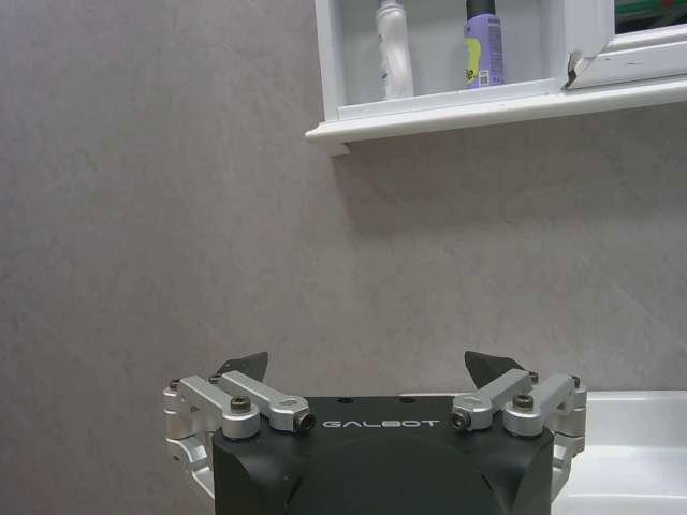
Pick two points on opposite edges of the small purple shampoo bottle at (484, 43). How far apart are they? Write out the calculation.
Physical size ≈ 4.2 cm
Edges: (466, 44), (501, 43)
Apparent size = √((501 - 466)² + (44 - 43)²) = 35 px
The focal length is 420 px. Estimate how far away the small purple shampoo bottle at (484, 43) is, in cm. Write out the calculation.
Depth = focal length · physical size / apparent size = 420 · 4.2 / 35 = 50.4 cm
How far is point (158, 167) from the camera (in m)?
0.682
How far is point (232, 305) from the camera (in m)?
0.682
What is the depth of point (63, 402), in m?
0.765
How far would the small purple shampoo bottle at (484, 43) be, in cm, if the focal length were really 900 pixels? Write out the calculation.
Depth = focal length · physical size / apparent size = 900 · 4.2 / 35 = 108.0 cm
